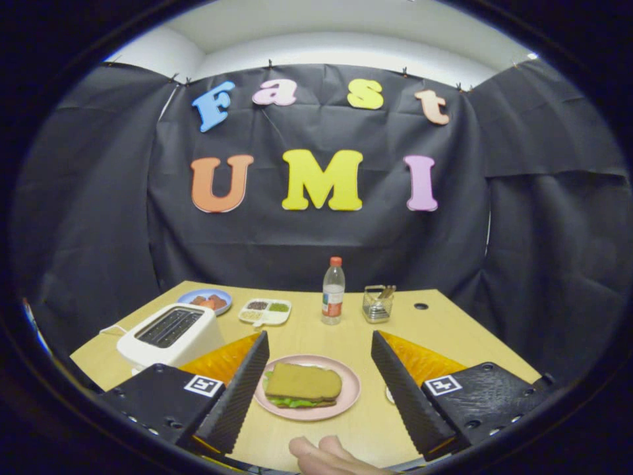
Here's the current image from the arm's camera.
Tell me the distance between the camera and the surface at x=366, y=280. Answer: 0.965 meters.
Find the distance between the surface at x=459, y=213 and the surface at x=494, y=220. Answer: Looks like 0.212 meters.
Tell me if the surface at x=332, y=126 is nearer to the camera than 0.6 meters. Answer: No
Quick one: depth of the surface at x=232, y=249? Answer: Its depth is about 0.932 meters.
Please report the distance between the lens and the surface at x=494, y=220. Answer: That's 0.781 meters.
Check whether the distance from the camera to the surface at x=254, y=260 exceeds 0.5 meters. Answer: Yes
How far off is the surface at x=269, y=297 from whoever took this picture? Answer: Looks like 0.784 meters.
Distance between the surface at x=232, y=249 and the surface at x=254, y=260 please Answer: It's about 0.121 meters.
